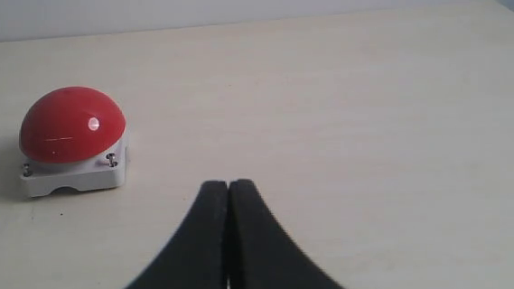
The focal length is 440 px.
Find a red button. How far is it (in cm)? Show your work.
Position in the image: (73, 125)
Endpoints: (19, 143), (125, 140)
Apparent size = sqrt((125 - 19)**2 + (143 - 140)**2) = 106 px
Physical size ~ 9.0 cm
Distance = focal length * physical size / apparent size = 440 * 9.0 / 106 = 37.4 cm
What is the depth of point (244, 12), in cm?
68.9
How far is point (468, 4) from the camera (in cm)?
70.8
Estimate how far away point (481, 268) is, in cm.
31.6
